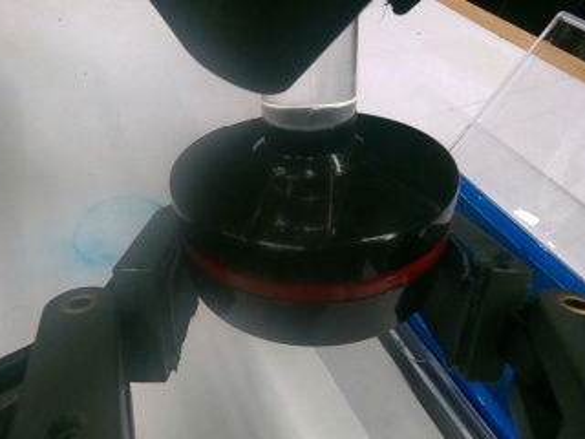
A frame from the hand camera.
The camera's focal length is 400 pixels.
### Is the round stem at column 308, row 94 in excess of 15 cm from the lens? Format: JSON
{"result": false}

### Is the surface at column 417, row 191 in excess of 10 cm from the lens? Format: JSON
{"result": false}

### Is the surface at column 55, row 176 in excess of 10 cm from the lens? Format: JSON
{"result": true}

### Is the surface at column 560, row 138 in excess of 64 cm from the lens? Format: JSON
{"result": false}

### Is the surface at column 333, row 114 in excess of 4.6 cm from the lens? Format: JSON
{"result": true}

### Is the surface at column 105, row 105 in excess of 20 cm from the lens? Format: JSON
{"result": true}

